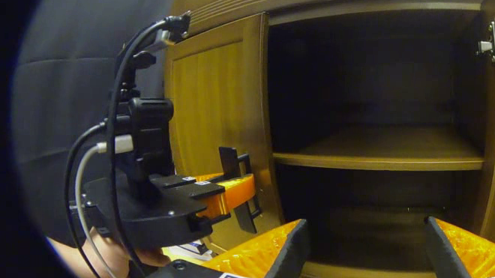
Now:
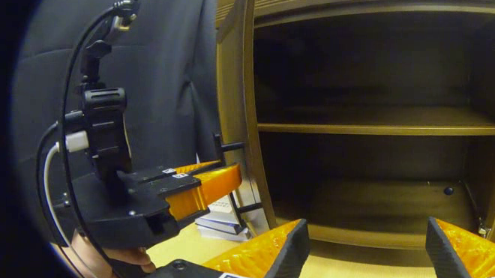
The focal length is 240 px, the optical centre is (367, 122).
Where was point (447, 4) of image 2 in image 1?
[405, 1]
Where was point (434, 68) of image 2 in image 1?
[412, 81]
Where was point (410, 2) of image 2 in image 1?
[357, 1]
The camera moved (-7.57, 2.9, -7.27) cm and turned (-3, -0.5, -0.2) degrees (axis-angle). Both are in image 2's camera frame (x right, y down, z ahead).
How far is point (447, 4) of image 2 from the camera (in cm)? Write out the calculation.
In image 1: (405, 1)
Lens distortion: too large to triangulate
Depth ≈ 31.7 cm
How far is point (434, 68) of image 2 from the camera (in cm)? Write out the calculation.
In image 1: (412, 81)
Lens distortion: too large to triangulate
Depth ≈ 66.7 cm
